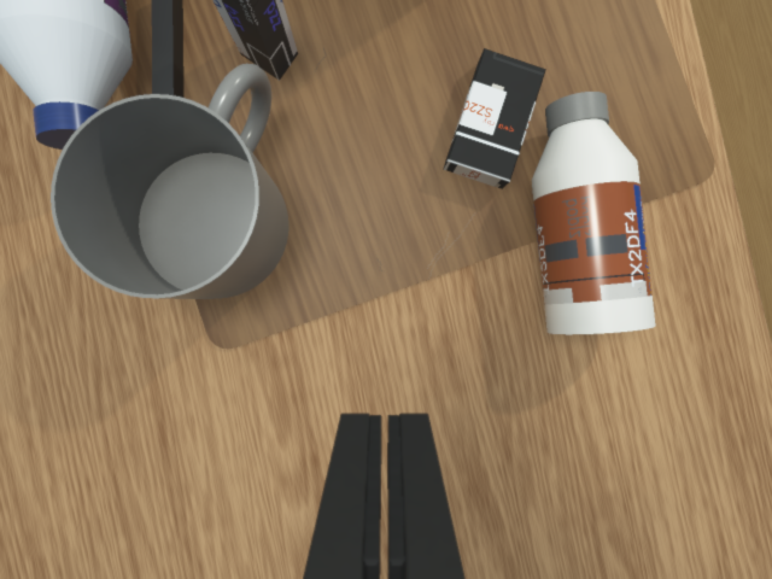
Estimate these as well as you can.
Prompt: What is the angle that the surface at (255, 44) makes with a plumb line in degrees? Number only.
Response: 0

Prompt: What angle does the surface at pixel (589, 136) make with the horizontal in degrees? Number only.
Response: 30

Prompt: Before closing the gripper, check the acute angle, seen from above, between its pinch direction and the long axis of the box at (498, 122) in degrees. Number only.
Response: 72

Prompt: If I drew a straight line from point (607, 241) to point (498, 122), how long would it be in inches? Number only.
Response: 3.4

